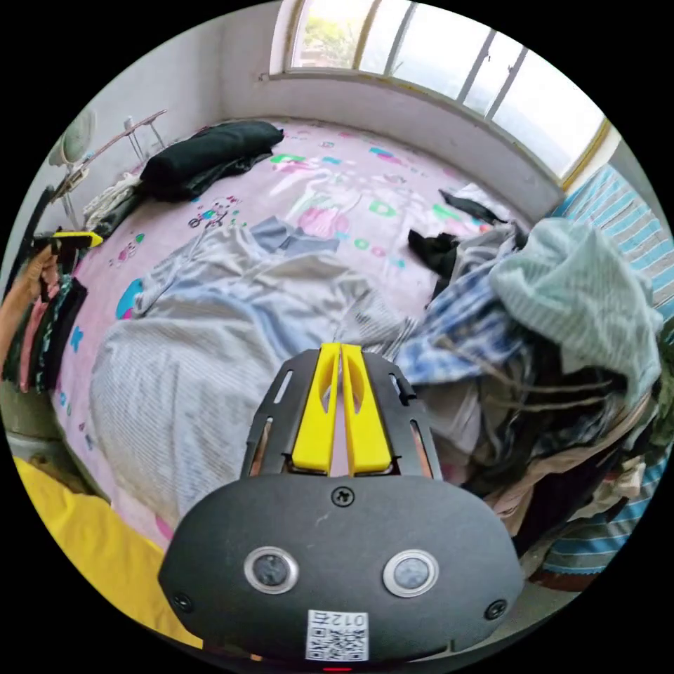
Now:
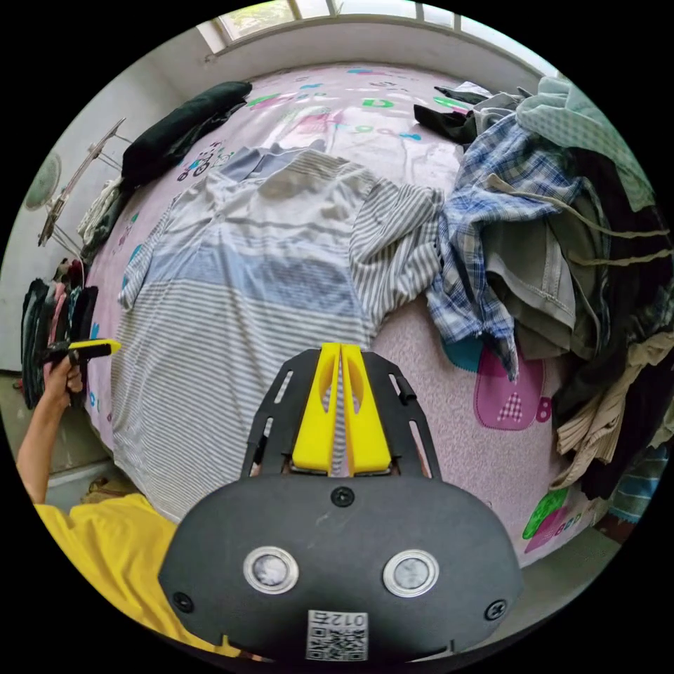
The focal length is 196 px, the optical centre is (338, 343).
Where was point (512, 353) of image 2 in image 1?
hidden
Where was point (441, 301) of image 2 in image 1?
hidden
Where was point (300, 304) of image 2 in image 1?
hidden
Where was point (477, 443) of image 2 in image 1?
hidden
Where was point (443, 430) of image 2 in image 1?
hidden
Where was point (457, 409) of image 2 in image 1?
hidden
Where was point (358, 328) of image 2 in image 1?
hidden
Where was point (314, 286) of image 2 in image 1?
hidden
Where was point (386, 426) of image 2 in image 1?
on the gripper
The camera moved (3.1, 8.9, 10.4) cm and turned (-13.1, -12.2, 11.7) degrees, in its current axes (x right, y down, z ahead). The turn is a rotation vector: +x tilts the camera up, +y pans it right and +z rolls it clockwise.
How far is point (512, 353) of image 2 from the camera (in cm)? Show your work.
Same point in image 1: hidden, so can't triangulate
Depth by eye ≈ 15.5 cm
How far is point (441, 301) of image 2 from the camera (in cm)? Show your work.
Same point in image 1: hidden, so can't triangulate
Depth by eye ≈ 19.2 cm
